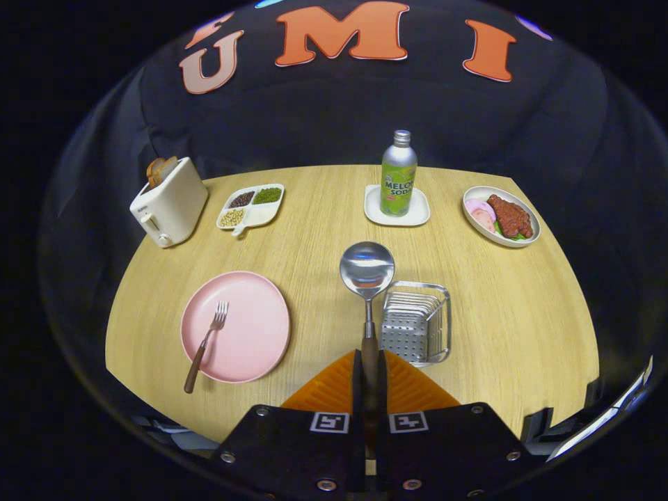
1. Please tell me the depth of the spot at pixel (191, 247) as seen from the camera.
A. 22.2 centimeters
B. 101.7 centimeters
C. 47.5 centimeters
C.
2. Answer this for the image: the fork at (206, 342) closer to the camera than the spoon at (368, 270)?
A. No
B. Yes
A.
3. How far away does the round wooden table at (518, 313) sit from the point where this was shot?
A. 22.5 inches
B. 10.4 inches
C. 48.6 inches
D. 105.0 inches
B.
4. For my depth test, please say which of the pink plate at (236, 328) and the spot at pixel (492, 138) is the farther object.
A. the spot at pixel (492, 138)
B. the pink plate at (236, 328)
A.
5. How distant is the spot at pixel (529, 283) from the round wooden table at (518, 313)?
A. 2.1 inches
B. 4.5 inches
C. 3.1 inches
C.
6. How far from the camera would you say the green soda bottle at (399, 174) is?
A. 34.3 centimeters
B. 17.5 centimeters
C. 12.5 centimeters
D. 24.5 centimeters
A.
